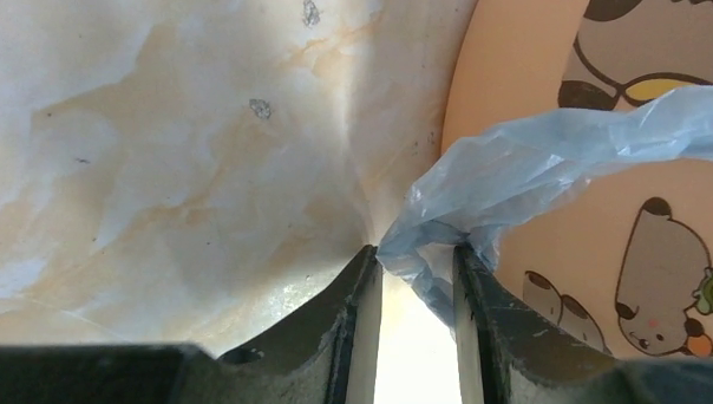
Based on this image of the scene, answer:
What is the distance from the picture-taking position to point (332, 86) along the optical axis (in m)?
0.127

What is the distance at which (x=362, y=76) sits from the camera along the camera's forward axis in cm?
13.1

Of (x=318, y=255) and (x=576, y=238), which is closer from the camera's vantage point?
(x=576, y=238)

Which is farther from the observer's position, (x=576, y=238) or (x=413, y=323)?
(x=413, y=323)

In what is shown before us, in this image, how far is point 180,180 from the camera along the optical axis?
113mm

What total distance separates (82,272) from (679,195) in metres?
0.120

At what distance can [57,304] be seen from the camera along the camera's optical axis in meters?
0.107

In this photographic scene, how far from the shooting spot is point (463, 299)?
0.114 m

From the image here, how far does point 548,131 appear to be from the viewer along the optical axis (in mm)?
113

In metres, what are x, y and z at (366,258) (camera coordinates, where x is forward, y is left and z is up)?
(0.136, -0.003, -0.015)

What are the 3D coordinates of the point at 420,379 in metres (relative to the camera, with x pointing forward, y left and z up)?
(0.201, -0.026, -0.070)

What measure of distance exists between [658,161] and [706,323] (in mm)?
33

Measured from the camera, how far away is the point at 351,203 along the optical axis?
0.476 ft

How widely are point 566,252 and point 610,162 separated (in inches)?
0.95

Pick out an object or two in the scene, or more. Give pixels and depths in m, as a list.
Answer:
- trash bag (616, 147): 0.101 m

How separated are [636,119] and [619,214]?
0.021 meters

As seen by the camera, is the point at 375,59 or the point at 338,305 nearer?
the point at 338,305

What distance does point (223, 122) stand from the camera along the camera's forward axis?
11.4 cm
